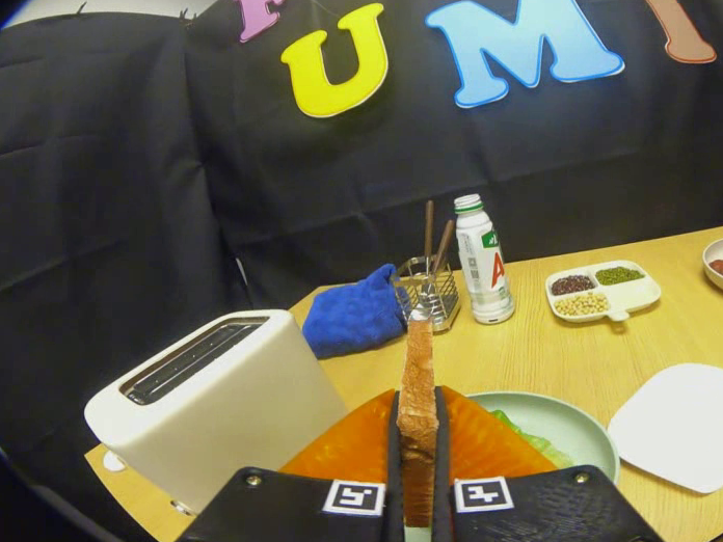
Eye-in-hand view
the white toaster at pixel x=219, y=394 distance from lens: 20 centimeters
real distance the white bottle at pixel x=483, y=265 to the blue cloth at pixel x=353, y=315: 20 centimeters
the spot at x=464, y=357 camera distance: 40 centimeters
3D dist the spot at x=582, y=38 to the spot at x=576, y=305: 58 centimeters
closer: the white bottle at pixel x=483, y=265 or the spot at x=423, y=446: the spot at x=423, y=446
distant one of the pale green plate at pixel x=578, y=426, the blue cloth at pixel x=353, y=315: the blue cloth
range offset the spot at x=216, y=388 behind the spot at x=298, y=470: 12 centimeters
